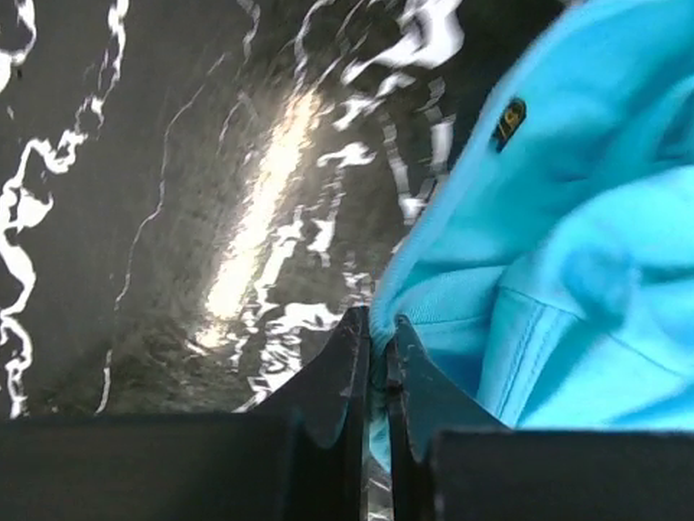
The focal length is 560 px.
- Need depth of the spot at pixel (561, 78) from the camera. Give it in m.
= 0.213
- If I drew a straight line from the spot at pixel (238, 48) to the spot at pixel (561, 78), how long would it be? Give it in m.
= 0.133
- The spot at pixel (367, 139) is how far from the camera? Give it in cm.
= 24.2
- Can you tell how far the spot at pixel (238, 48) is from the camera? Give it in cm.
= 23.8
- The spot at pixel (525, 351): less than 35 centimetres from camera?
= yes
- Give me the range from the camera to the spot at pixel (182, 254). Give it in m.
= 0.266
